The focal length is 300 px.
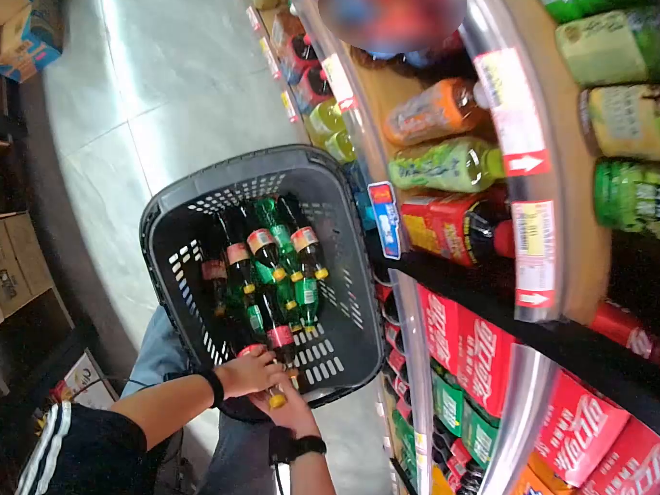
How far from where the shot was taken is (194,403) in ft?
0.980

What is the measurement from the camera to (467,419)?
44.5 cm

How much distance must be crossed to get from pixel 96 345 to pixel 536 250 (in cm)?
115.9

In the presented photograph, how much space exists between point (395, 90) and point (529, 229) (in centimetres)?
34.3

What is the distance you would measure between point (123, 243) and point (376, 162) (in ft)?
2.603

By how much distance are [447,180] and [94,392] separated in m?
1.057

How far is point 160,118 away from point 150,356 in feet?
2.421

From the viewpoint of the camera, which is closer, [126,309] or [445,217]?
[445,217]

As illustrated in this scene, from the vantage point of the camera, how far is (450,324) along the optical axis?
0.424m

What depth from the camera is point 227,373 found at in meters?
0.411

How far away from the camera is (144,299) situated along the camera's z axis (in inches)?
30.69

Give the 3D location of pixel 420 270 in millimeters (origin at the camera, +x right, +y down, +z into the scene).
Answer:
(145, 35, 460)

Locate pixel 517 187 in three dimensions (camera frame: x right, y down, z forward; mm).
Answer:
(154, -48, 203)

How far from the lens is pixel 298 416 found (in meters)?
0.448

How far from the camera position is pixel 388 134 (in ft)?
1.436

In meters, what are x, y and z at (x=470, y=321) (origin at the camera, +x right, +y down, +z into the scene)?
(0.193, 0.097, 0.362)

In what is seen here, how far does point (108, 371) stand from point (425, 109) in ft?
3.815

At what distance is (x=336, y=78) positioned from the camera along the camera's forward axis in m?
0.432

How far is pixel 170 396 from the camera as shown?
266 millimetres
